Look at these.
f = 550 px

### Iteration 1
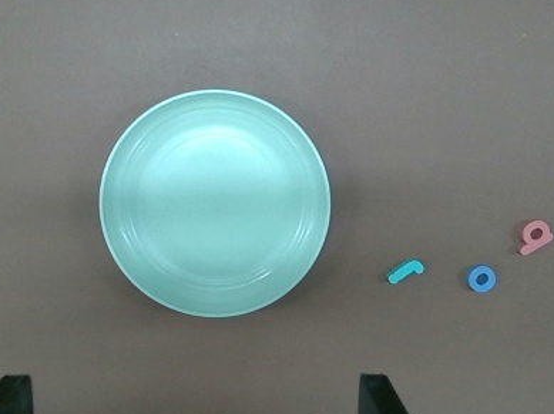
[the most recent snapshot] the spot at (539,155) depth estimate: 20.1 inches

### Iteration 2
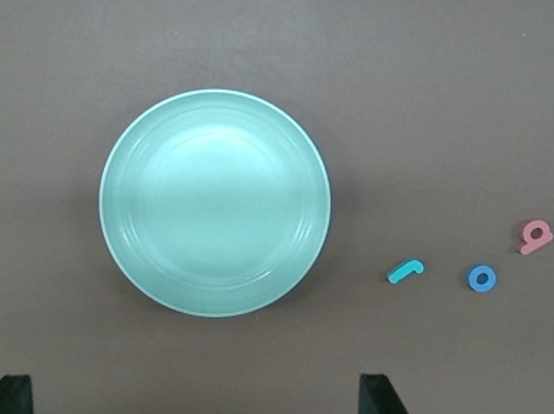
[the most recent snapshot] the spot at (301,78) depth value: 18.9 inches
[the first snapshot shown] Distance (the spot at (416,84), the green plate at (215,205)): 8.1 inches
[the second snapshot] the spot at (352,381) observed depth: 21.2 inches
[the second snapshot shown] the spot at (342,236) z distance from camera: 20.1 inches
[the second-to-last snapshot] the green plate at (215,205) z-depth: 19.4 inches
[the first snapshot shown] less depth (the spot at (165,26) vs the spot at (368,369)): The spot at (165,26)
